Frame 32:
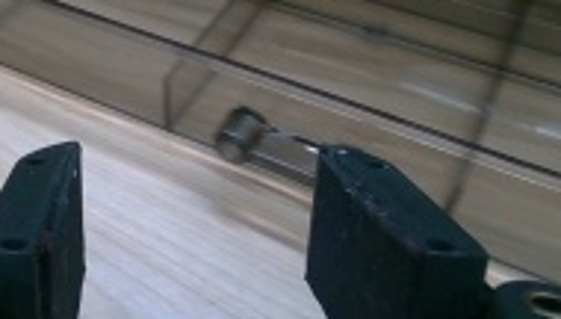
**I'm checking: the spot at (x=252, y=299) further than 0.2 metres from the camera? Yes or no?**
No.

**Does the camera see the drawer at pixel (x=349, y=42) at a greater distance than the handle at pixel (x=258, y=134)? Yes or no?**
Yes.

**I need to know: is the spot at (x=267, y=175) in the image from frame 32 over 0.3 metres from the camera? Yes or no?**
No.

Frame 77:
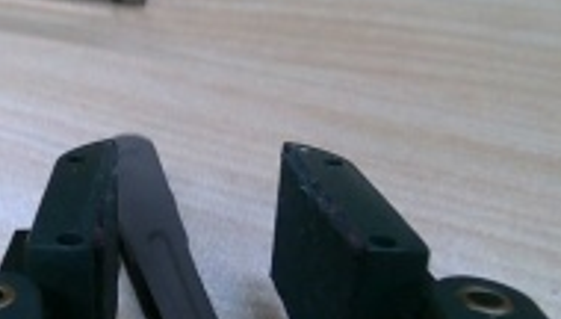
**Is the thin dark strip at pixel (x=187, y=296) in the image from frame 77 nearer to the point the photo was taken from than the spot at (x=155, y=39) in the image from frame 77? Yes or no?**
Yes.

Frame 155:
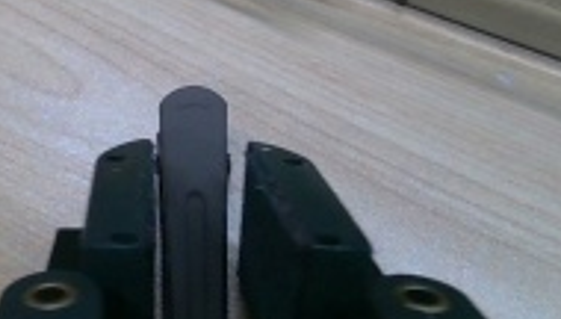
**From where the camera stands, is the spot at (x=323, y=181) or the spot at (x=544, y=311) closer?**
spot at (x=323, y=181)

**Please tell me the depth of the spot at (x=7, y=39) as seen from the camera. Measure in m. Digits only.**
0.134

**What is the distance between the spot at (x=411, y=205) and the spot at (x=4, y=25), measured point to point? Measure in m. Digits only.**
0.094

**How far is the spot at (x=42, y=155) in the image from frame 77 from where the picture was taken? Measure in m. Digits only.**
0.129

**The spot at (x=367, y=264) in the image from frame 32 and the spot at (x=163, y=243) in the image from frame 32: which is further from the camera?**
spot at (x=163, y=243) in the image from frame 32

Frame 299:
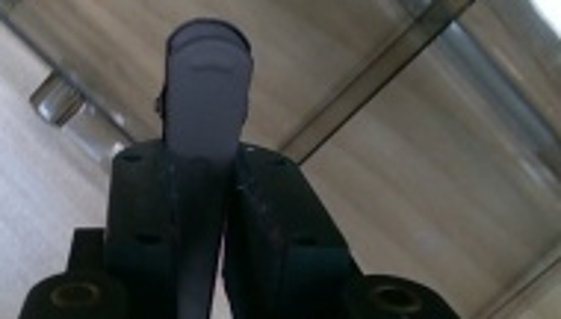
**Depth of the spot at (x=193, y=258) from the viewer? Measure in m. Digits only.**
0.099

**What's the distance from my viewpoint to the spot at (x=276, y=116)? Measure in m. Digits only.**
0.162

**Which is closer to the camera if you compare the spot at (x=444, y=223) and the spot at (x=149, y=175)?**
spot at (x=149, y=175)

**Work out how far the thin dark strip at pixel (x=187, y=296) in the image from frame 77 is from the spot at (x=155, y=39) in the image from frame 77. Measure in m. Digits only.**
0.074

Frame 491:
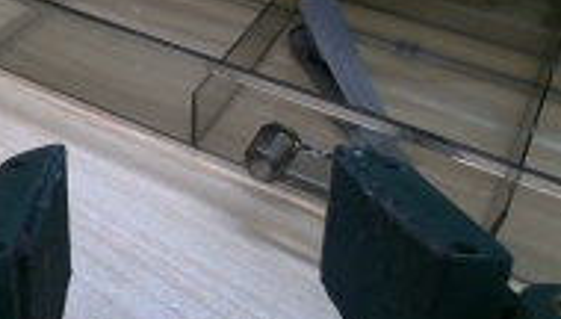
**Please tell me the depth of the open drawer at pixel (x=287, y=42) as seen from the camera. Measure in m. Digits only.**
0.203

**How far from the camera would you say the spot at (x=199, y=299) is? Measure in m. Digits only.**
0.137

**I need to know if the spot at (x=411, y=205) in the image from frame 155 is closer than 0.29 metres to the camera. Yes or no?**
Yes.

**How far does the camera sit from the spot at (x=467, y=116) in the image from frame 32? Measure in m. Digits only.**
0.189

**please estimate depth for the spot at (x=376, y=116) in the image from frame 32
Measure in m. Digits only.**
0.140

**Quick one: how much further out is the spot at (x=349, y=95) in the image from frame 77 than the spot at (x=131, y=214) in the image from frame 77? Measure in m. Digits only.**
0.043

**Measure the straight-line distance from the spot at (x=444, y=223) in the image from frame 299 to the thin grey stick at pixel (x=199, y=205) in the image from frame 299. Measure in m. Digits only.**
0.097

